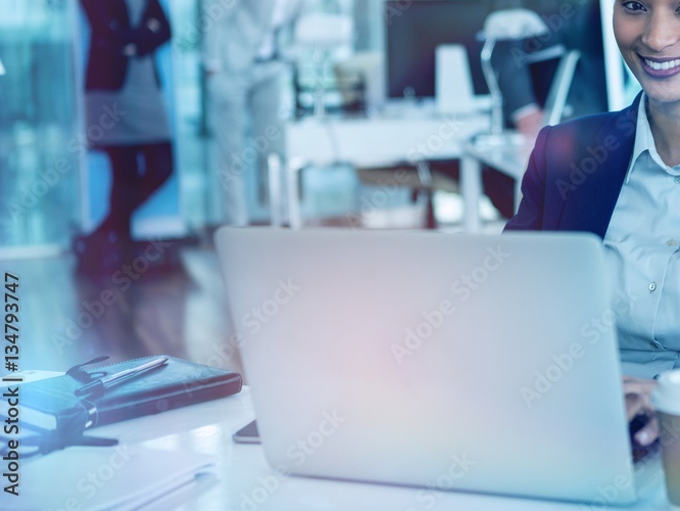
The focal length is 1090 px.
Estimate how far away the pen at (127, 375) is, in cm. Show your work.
Edges: (77, 371), (168, 357)
Actual size parallel to the image plane ~ 10.1 cm
Size in the image = sqrt((168 - 77)**2 + (371 - 357)**2) = 92 px
Depth = focal length * actual size / size in the image = 1090 * 10.1 / 92 = 119.7 cm
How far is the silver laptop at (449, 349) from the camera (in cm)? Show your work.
Edges: (241, 357), (618, 365)
Actual size parallel to the image plane ~ 29.3 cm
Size in the image = sqrt((618 - 241)**2 + (365 - 357)**2) = 377 px
Depth = focal length * actual size / size in the image = 1090 * 29.3 / 377 = 84.7 cm
